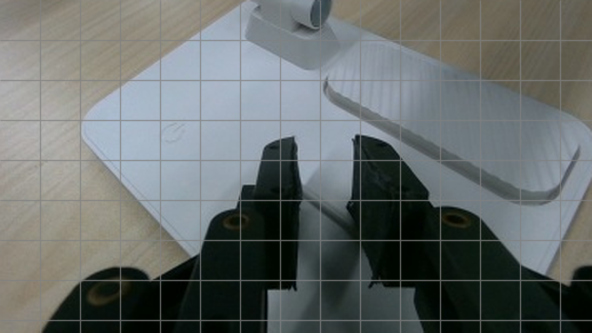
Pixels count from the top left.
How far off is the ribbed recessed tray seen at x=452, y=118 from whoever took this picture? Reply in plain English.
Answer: Seen from the camera, the ribbed recessed tray seen at x=452, y=118 lies at a depth of 12.2 centimetres.
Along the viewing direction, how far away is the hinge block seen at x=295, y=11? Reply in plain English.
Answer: The depth of the hinge block seen at x=295, y=11 is 13.9 centimetres.
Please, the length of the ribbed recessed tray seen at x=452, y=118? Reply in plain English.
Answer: Based on the photo, the length of the ribbed recessed tray seen at x=452, y=118 is estimated at 8.8 centimetres.
